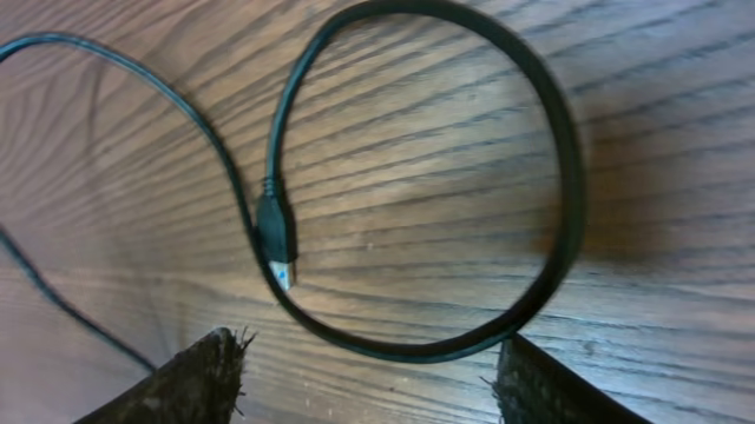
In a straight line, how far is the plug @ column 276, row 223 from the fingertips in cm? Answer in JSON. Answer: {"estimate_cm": 8.4}
